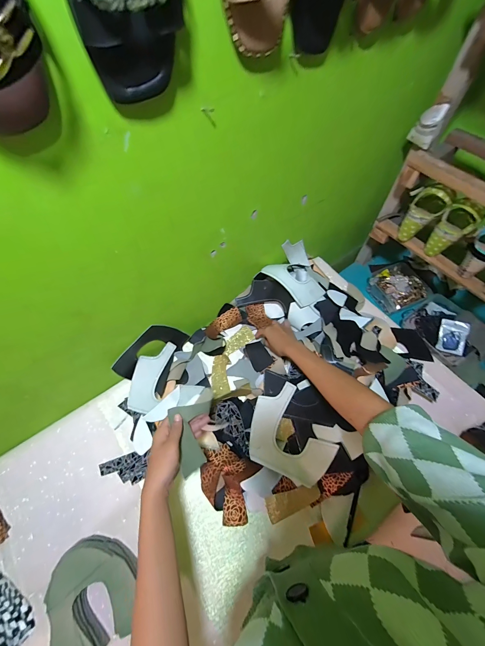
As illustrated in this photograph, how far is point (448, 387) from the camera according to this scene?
0.661 metres

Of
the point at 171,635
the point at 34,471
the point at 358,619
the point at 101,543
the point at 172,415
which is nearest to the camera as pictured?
the point at 358,619

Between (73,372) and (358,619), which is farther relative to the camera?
(73,372)

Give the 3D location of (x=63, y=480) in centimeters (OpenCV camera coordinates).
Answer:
(-39.4, 34.7, 58.4)

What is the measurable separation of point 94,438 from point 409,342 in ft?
2.793

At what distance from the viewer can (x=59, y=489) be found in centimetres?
57.6

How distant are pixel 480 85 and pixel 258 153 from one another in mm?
765

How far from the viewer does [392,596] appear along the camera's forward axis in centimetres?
19.8

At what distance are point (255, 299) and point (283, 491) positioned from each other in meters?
0.464

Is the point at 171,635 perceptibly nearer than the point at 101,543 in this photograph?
Yes

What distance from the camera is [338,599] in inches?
9.14

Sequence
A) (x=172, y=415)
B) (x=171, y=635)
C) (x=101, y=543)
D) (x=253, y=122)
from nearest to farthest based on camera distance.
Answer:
(x=171, y=635) → (x=253, y=122) → (x=172, y=415) → (x=101, y=543)

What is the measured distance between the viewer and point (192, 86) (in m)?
0.313

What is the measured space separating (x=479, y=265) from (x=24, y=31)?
0.854 metres

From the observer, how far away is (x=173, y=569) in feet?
1.150

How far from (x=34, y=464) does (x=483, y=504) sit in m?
0.786

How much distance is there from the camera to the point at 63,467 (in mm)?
599

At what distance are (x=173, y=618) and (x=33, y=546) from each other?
411 mm

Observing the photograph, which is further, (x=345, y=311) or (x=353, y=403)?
(x=345, y=311)

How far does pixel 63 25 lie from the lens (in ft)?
0.721

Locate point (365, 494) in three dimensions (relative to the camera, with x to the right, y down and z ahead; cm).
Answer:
(26.1, 36.4, 56.5)

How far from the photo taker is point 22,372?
0.481m

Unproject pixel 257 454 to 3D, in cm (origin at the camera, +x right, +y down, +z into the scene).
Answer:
(3.2, 28.0, 56.7)
